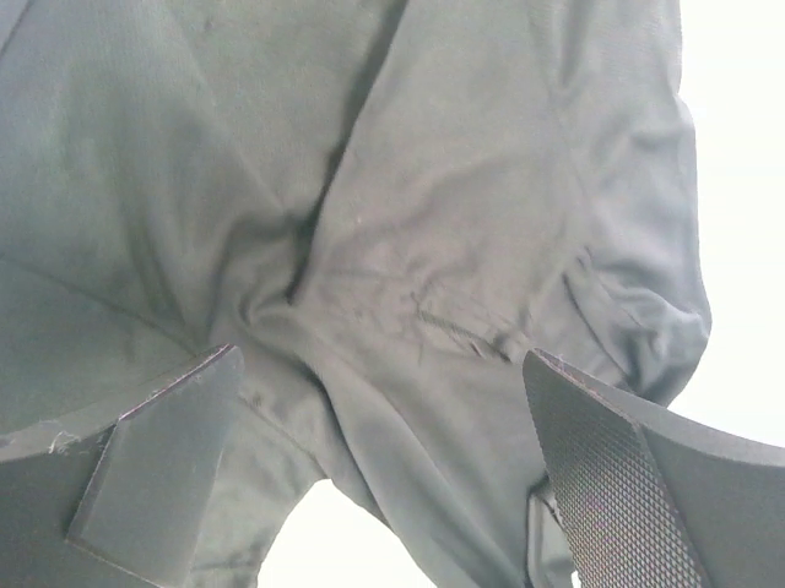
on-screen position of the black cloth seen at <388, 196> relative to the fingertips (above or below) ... above
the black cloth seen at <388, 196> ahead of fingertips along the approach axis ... 8 centimeters
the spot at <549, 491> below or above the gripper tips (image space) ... below
